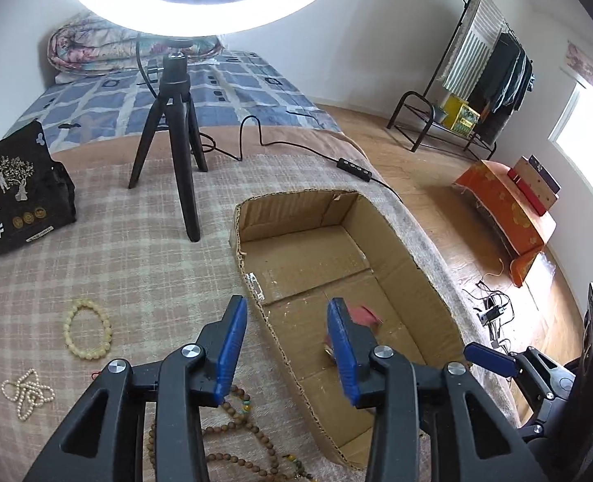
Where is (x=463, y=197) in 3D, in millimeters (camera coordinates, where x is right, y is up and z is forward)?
(1092, 278, 1369)

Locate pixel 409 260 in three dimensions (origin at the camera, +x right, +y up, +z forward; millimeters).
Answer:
(127, -22, 263)

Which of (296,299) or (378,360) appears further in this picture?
(296,299)

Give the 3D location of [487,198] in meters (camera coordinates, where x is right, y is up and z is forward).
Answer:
(1.175, 0.253, 1.208)

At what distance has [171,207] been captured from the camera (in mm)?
291

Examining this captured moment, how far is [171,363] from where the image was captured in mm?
66

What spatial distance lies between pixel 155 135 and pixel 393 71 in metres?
1.93

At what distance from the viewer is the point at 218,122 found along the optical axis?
479 millimetres

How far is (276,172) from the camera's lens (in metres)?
0.39

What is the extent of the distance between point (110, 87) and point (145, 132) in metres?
0.58

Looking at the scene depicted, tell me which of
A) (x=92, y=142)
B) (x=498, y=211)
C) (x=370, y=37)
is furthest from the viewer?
(x=370, y=37)

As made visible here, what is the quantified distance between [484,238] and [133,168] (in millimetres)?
1584

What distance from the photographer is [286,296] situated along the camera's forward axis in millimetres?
252

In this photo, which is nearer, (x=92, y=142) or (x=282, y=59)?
(x=92, y=142)

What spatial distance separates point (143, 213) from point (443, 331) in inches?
14.78

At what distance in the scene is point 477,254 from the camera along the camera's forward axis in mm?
1044

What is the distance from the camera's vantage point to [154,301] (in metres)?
0.21

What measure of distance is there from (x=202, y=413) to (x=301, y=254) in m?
0.20

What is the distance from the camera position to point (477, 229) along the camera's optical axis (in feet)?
3.94

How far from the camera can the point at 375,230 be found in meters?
0.30

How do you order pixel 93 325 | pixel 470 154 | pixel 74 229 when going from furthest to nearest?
pixel 470 154 > pixel 74 229 > pixel 93 325

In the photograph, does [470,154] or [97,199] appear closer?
[97,199]

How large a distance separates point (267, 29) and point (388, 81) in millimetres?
1042
